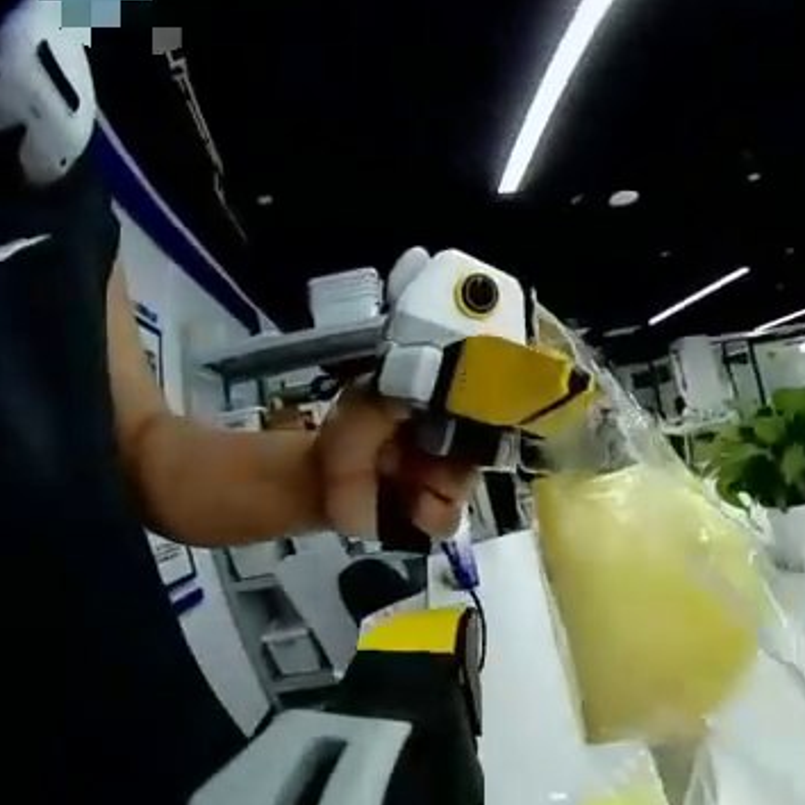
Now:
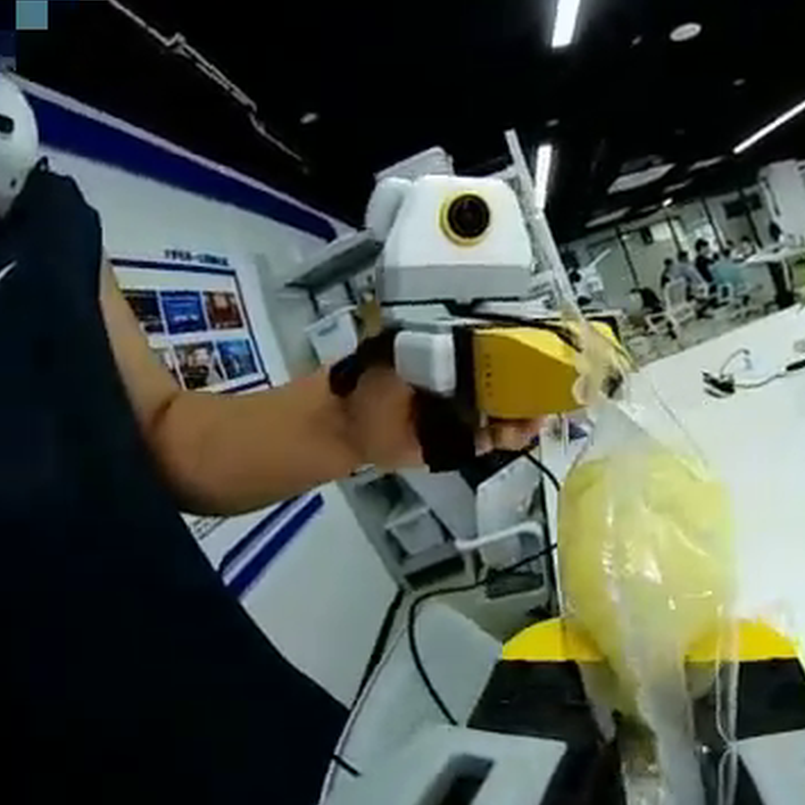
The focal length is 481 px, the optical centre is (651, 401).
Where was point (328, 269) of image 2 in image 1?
[250, 361]
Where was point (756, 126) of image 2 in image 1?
[674, 299]
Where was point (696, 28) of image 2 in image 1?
[634, 195]
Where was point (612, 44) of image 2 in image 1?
[555, 199]
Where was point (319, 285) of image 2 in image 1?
[235, 375]
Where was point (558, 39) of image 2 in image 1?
[505, 186]
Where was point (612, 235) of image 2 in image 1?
hidden
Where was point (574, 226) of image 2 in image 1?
hidden
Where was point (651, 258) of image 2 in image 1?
hidden
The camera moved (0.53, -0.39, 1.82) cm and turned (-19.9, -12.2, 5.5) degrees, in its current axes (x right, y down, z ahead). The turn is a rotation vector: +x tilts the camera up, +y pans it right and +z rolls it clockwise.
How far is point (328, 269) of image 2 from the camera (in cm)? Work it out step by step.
Match in image 1: (250, 361)
Lens distortion: too large to triangulate
Estimated depth ≈ 215.8 cm
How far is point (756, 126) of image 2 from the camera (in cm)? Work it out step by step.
Match in image 1: (674, 299)
Lens distortion: too large to triangulate
Estimated depth ≈ 495.7 cm
